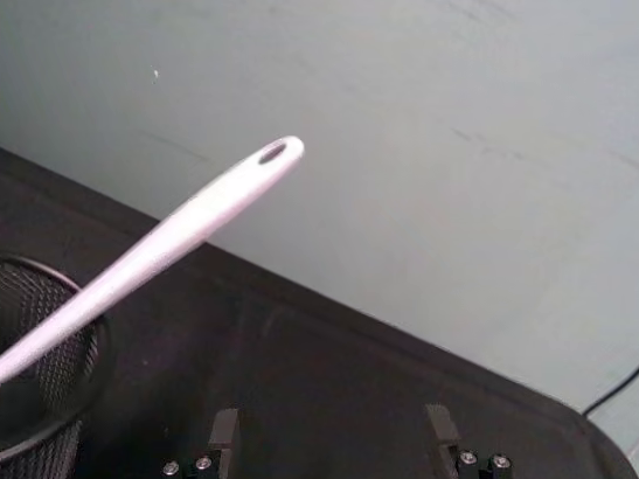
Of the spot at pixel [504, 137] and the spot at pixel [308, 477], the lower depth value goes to the spot at pixel [308, 477].
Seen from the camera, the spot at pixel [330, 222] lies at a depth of 28.3 in.
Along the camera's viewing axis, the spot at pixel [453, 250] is 28.1 in out.
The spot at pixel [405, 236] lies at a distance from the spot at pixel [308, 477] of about 19.0 in.
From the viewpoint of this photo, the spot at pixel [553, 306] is 28.9 in away.
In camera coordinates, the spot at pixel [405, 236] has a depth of 28.1 in.
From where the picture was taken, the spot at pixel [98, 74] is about 26.4 in away.
